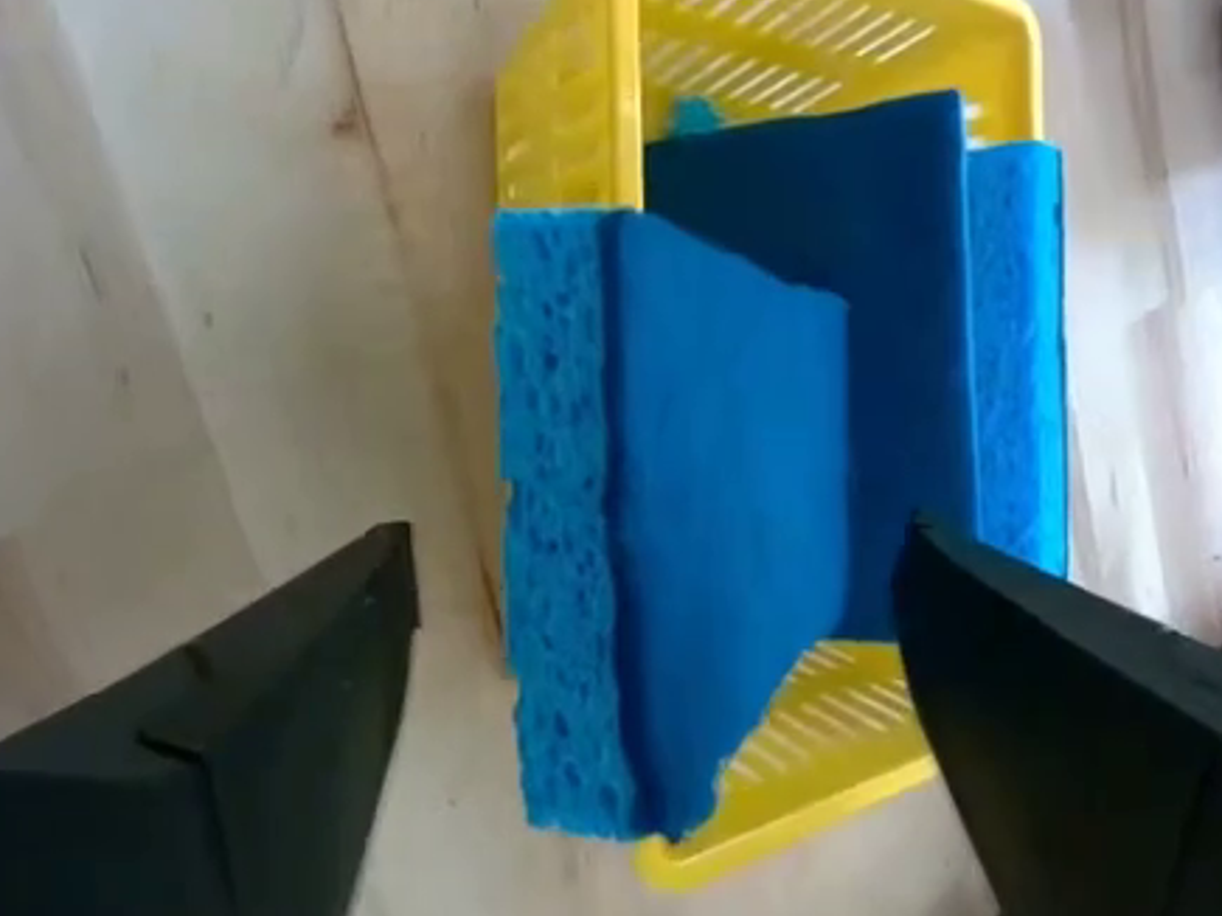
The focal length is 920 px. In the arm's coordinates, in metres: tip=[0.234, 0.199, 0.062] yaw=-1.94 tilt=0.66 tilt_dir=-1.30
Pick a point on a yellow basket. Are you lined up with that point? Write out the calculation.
Yellow basket: pixel (779, 15)
Spot straight below the gripper: (647, 563)
Error right in the picture ~ 0.061 m
Error up in the picture ~ 0.099 m
Picture right, in the arm's axes = (cos(yaw), sin(yaw)) = (cos(-1.94), sin(-1.94)) = (-0.361, -0.933)
Picture up, in the arm's axes = (-sin(yaw), cos(yaw)) = (0.933, -0.361)
Move = error right * picture right + error up * picture up = 0.061 * (-0.361, -0.933) + 0.099 * (0.933, -0.361) = (0.070, -0.093) m
Goal = tip + move = (0.234, 0.199) + (0.070, -0.093) = (0.304, 0.106) m
Distance to move = sqrt(0.070**2 + (-0.093)**2) = 0.116 m
Lined up (within 0.02 m)? 0.116 >= 0.02, so no
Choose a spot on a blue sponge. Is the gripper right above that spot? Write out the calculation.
Blue sponge: pixel (667, 352)
Spot straight below the gripper: (647, 563)
Error right in the picture ~ 0.005 m
Error up in the picture ~ 0.027 m
Picture right, in the arm's axes = (cos(yaw), sin(yaw)) = (cos(-1.94), sin(-1.94)) = (-0.361, -0.933)
Picture up, in the arm's axes = (-sin(yaw), cos(yaw)) = (0.933, -0.361)
Move = error right * picture right + error up * picture up = 0.005 * (-0.361, -0.933) + 0.027 * (0.933, -0.361) = (0.023, -0.014) m
Goal = tip + move = (0.234, 0.199) + (0.023, -0.014) = (0.257, 0.185) m
Distance to move = sqrt(0.023**2 + (-0.014)**2) = 0.027 m
Lined up (within 0.02 m)? 0.027 >= 0.02, so no
